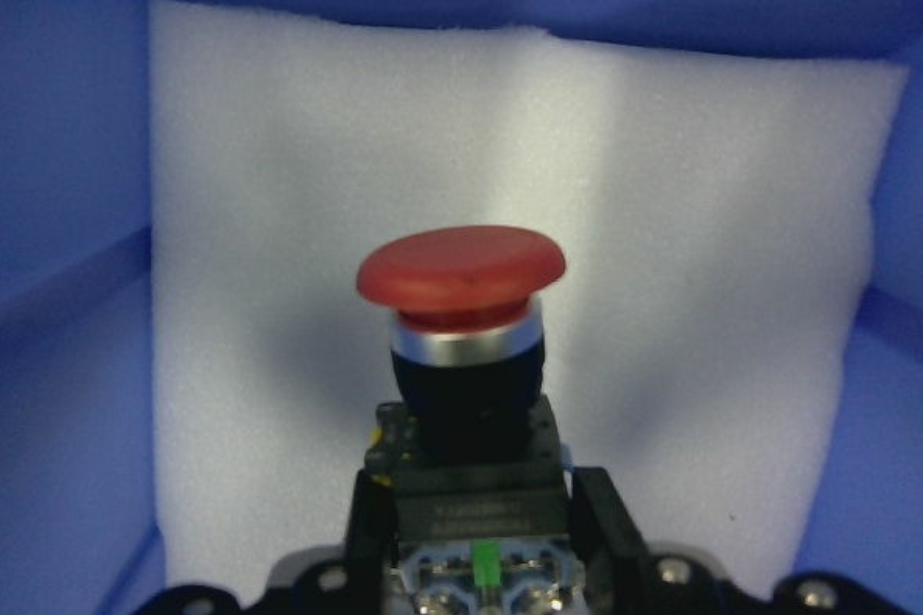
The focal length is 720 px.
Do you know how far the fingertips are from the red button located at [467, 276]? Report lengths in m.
My estimate: 0.062m.
